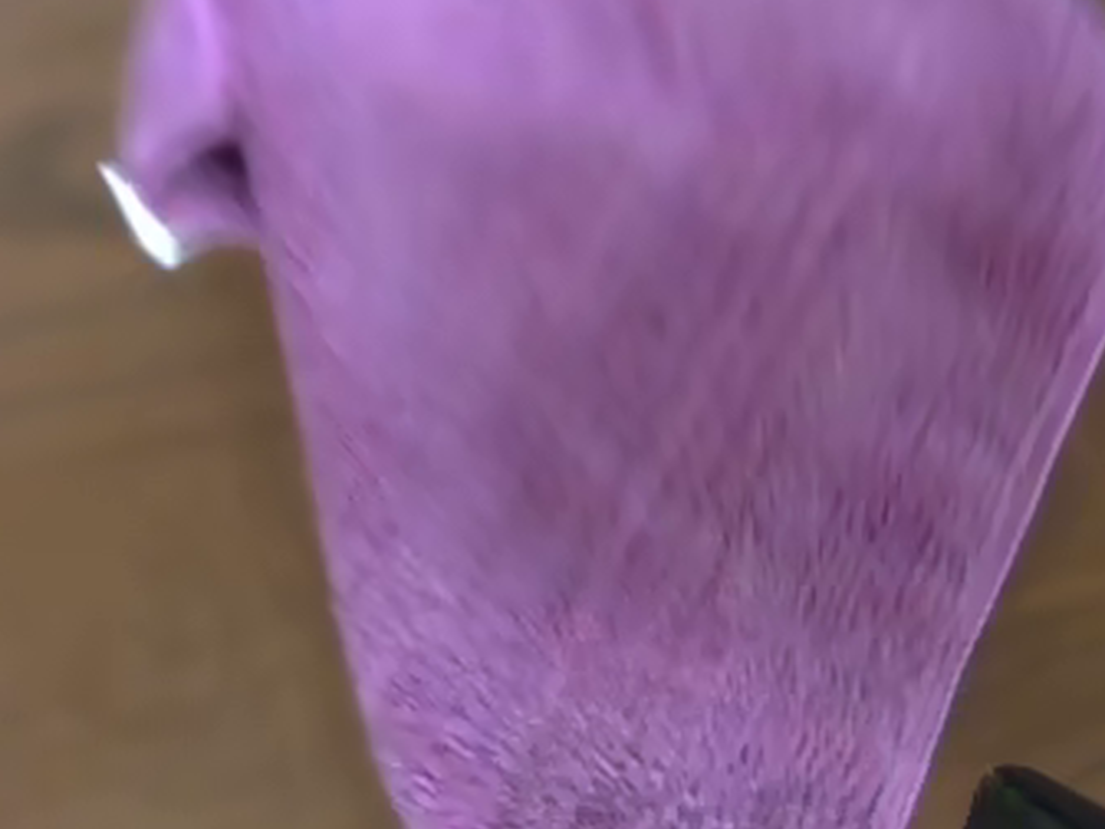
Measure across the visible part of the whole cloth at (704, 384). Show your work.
Real span ≈ 18.5 cm
Endpoints: (122, 131), (1023, 523)
Span in the image = sqrt((1023 - 122)^2 + (523 - 131)^2) = 983 px
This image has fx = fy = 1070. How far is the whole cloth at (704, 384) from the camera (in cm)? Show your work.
Distance from the camera = focal length * real span / span in the image = 1070 * 18.5 / 983 = 20.1 cm
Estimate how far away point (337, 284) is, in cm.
20.0
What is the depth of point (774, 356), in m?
0.193
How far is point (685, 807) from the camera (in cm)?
17.3
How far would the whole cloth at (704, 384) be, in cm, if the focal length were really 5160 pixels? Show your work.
Distance from the camera = focal length * real span / span in the image = 5160 * 18.5 / 983 = 97.1 cm
